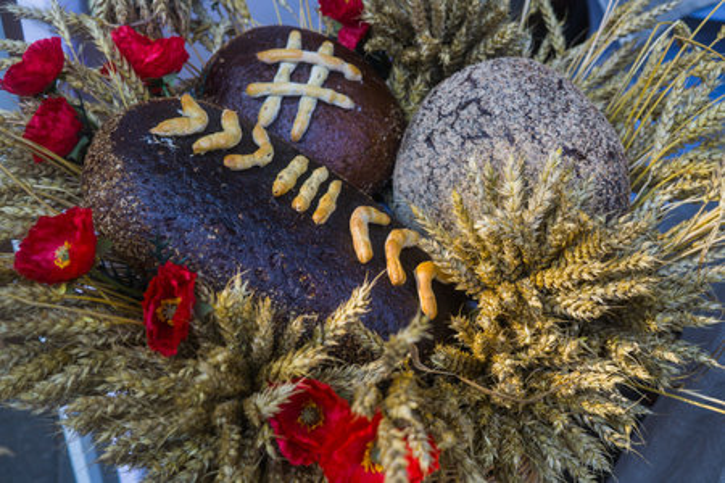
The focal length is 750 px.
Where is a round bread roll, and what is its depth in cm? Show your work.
Location: (505, 132)
Edge pixels: (401, 145), (614, 131)
Size in pixels = sqrt((614 - 401)**2 + (145 - 131)**2) = 213 px
True size ~ 22.0 cm
Depth = focal length * true size / size in pixels = 750 * 22.0 / 213 = 77.5 cm
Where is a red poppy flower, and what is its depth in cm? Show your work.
Location: (168, 308)
Edge pixels: (161, 355), (176, 264)
Size in pixels = sqrt((176 - 161)**2 + (355 - 264)**2) = 92 px
True size ~ 7.6 cm
Depth = focal length * true size / size in pixels = 750 * 7.6 / 92 = 62.0 cm
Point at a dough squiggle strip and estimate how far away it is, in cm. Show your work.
Location: (300, 90)
Edge pixels: (247, 86), (352, 100)
Size in pixels = sqrt((352 - 247)**2 + (100 - 86)**2) = 106 px
True size ~ 11.7 cm
Depth = focal length * true size / size in pixels = 750 * 11.7 / 106 = 82.8 cm
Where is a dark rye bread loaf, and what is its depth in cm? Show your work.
Location: (236, 221)
Edge pixels: (91, 153), (445, 314)
Size in pixels = sqrt((445 - 91)**2 + (314 - 153)**2) = 389 px
True size ~ 36.2 cm
Depth = focal length * true size / size in pixels = 750 * 36.2 / 389 = 69.8 cm
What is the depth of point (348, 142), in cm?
84.5
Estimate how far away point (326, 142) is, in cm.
83.8
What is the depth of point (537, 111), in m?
0.771
